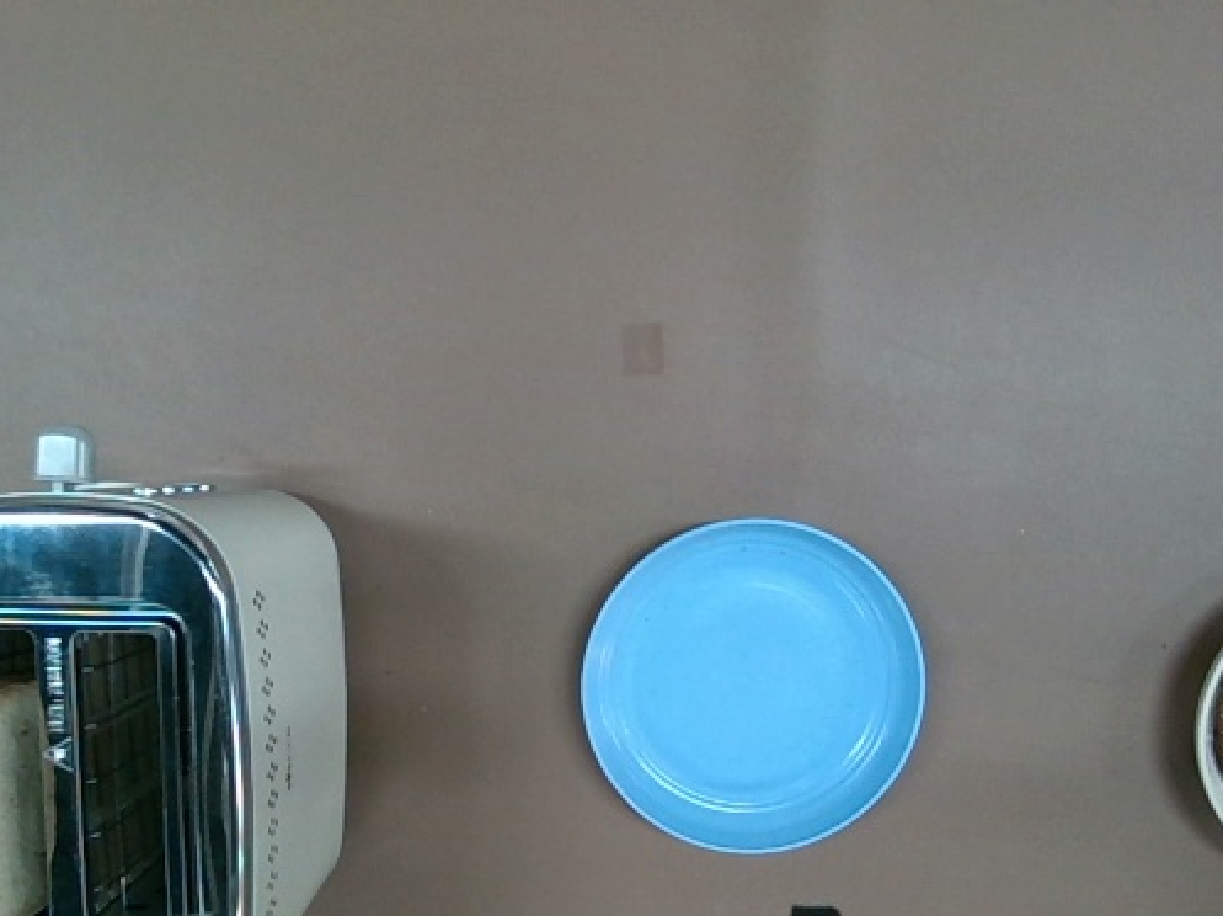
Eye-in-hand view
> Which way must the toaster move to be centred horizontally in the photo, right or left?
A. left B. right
B. right
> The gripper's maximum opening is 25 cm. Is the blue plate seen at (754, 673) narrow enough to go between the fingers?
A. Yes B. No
A. Yes
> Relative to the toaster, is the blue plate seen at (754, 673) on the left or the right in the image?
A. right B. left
A. right
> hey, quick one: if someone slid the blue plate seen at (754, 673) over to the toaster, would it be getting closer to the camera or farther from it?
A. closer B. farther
A. closer
